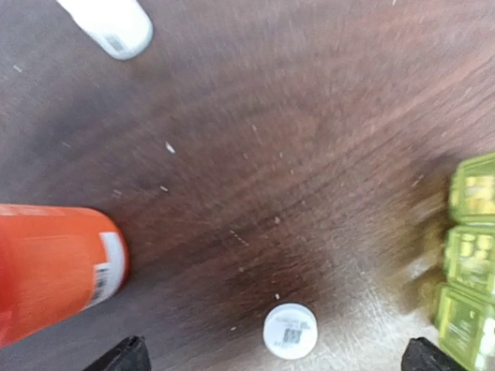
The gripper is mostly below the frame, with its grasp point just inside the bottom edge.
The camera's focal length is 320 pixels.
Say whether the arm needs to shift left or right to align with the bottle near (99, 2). Left.
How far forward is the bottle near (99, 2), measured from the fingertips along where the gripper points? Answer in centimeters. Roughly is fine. 8 cm.
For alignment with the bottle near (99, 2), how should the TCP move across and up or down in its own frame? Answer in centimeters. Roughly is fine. Left 9 cm, then up 12 cm.
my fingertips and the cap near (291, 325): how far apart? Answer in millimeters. 48 mm.
